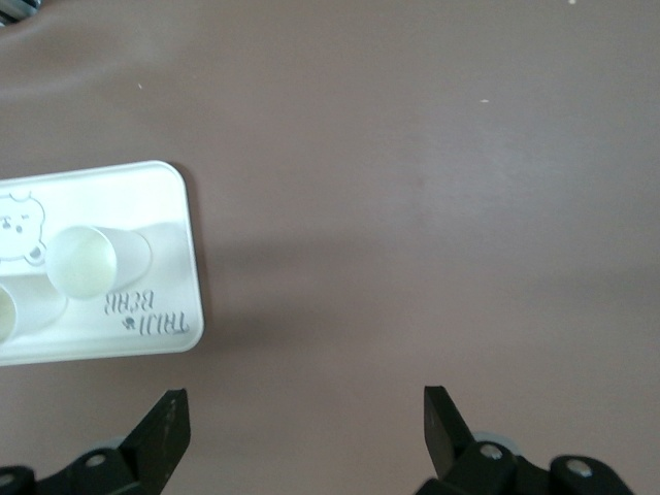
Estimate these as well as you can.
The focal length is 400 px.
Which way should the wrist camera pan, left or right, to push the tray near (152, 315) out of the image soonest?
[A] left [B] right
[B] right
After spinning the image half a turn, is the cup on the left-hand side?
[A] no [B] yes
[A] no
If the robot was trying to centre the cup, did its aim overshoot to the left?
[A] yes [B] no
[B] no
